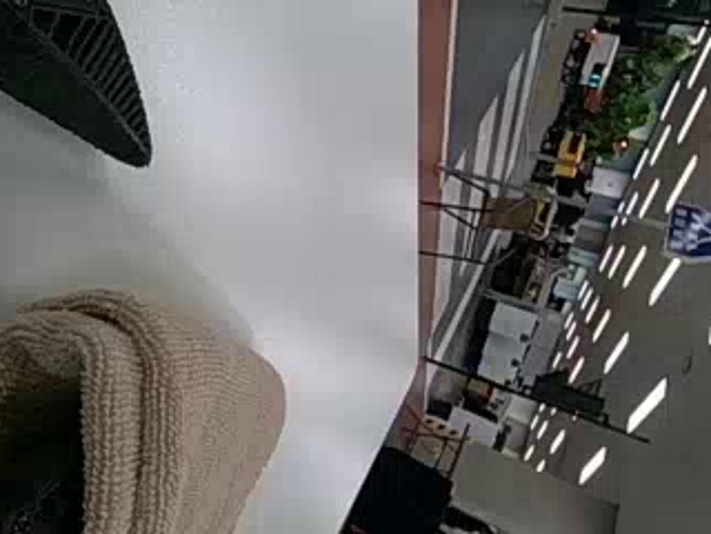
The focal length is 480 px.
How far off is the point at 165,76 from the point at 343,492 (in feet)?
1.763

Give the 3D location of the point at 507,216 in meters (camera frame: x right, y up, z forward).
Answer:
(1.076, 0.355, 3.433)

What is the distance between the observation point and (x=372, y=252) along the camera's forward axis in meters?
0.401

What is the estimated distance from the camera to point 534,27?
13.665ft

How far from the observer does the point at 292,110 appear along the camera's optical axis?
236mm

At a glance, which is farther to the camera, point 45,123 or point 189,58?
point 189,58

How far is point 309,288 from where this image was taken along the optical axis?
319 millimetres

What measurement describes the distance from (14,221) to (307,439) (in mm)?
325

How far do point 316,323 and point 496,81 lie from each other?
377.2 cm

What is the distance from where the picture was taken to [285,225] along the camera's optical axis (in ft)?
0.876

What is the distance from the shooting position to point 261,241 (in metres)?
0.250

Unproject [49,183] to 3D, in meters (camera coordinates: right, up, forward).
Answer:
(-0.091, 0.025, 0.140)

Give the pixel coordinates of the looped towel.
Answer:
(194, 412)

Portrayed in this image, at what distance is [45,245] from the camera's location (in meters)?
0.146

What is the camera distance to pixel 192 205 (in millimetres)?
197

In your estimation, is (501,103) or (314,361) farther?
(501,103)

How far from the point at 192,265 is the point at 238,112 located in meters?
0.069

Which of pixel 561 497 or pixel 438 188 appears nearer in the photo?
pixel 438 188
